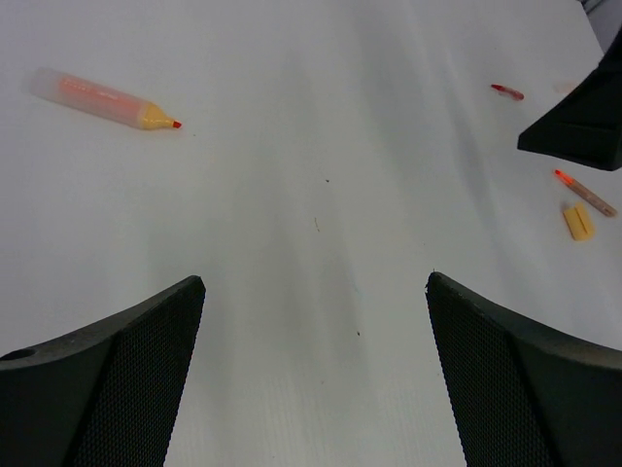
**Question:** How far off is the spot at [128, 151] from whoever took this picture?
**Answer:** 29.4 centimetres

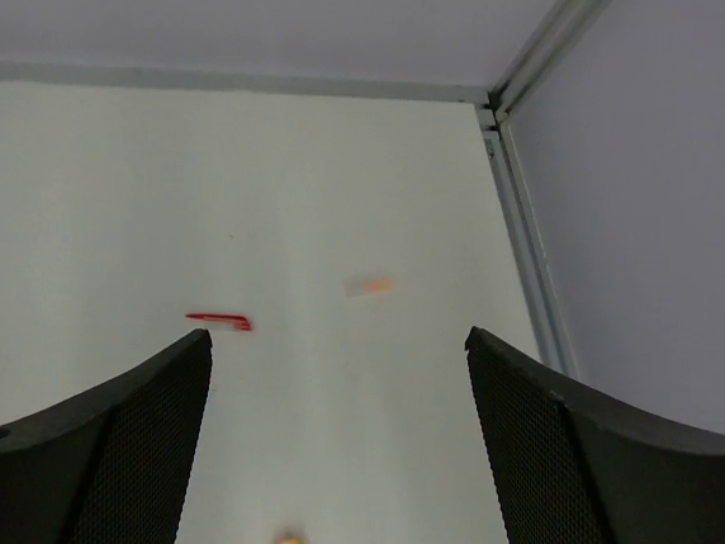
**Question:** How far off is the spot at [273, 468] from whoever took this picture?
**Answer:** 36.3 centimetres

